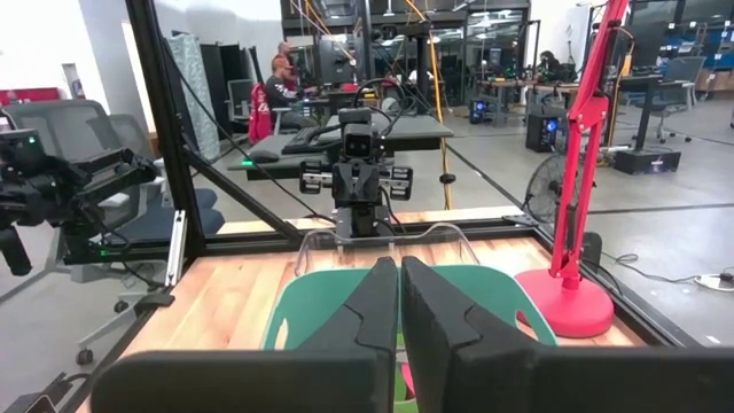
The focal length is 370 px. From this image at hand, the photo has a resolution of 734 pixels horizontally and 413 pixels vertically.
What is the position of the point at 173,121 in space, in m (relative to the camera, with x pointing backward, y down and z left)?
(-0.696, -0.166, 0.359)

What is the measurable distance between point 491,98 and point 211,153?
4.620 meters

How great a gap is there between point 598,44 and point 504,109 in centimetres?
645.0

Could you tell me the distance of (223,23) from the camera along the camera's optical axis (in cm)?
559.2

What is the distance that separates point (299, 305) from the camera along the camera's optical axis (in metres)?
0.451

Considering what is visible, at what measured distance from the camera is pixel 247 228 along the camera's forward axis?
3.016 feet

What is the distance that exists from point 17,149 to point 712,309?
9.201 ft

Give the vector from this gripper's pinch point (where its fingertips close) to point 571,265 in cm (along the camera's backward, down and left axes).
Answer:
(-44.1, 6.6, -30.1)

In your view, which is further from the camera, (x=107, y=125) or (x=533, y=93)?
(x=533, y=93)

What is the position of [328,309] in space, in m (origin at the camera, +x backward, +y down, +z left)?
(-0.468, 0.127, 0.044)

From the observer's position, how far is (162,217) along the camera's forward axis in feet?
5.995

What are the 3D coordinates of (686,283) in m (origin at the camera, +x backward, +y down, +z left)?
(-2.129, 0.436, -1.876)

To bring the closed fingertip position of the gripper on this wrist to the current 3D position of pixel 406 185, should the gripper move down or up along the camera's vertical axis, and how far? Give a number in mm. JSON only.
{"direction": "up", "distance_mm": 57}

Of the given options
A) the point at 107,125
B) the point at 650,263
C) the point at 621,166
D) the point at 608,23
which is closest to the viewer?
the point at 608,23

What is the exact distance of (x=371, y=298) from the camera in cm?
7.6

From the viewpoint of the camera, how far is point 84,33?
4.766 metres

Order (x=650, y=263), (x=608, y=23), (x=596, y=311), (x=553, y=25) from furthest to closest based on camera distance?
(x=553, y=25) > (x=650, y=263) > (x=596, y=311) > (x=608, y=23)

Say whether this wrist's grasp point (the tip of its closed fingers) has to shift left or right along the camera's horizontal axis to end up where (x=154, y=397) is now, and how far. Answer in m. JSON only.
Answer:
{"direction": "left", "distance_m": 0.031}

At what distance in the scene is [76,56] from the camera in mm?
4750

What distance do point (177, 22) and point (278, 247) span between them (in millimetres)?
6206

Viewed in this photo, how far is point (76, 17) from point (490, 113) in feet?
20.168

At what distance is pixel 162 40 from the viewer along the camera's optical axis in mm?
664

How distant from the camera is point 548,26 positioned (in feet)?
18.227

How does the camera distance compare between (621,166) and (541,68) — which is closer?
(621,166)

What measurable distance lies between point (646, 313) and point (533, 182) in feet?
7.676

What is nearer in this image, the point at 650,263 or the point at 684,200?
the point at 650,263

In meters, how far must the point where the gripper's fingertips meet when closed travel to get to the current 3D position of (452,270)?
0.376
